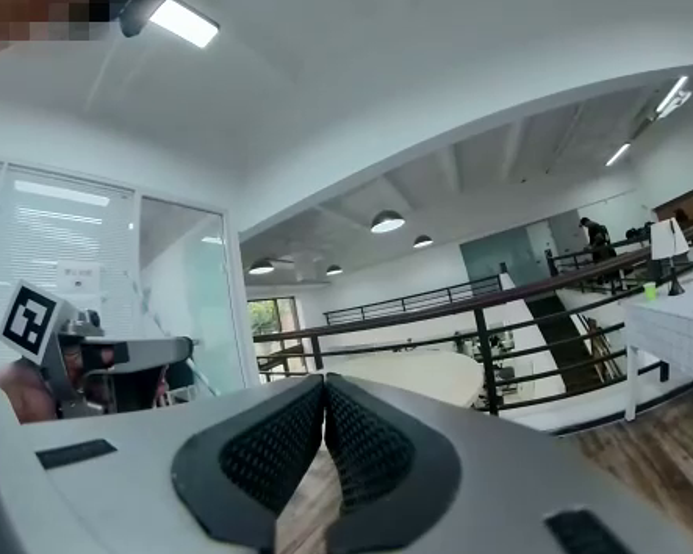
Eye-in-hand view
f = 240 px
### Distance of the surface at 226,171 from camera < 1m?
no

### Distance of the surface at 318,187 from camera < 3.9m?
yes

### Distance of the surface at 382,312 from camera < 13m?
yes

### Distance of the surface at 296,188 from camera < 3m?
yes

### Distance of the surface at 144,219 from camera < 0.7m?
no

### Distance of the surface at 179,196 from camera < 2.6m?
yes

